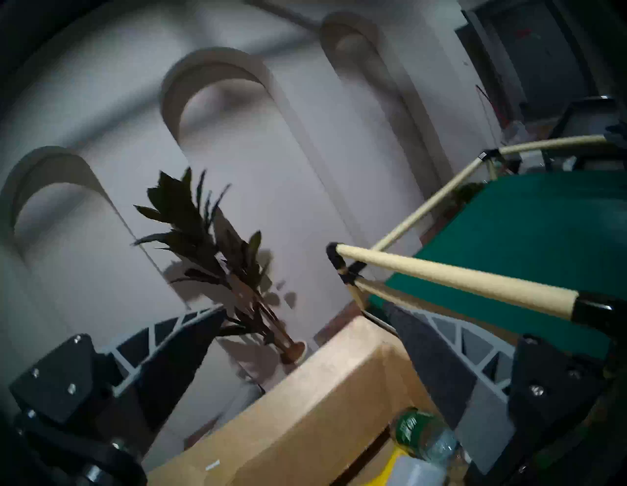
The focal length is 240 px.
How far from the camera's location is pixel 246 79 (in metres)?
1.742

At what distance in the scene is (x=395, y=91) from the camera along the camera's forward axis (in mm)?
2422

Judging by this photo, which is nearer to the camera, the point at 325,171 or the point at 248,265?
the point at 248,265

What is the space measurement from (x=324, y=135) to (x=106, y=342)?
2238 millimetres

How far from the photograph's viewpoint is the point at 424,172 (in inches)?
103.77

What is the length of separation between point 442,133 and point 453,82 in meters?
0.821

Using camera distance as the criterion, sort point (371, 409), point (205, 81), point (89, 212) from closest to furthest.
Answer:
point (371, 409)
point (89, 212)
point (205, 81)

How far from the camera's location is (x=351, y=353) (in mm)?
596

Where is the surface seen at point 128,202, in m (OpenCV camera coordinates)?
(-1.122, -0.251, 1.313)

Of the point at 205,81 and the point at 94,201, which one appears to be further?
the point at 205,81

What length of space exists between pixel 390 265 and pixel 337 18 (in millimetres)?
2718

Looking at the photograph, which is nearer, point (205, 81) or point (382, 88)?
point (205, 81)

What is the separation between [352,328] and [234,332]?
94.0cm

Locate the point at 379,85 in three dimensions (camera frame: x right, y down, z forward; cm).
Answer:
(70.2, -167.3, 232.4)

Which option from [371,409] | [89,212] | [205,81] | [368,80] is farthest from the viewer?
[368,80]

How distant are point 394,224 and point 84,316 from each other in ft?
8.506

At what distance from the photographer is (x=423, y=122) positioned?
8.088 feet

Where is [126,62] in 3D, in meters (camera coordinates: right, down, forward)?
(-1.230, -1.206, 1.214)

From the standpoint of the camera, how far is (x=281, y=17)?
162.1cm

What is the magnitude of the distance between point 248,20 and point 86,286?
7.477ft

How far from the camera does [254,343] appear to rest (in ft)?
5.510

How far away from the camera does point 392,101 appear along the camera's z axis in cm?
240.5

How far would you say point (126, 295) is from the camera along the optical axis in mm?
1492
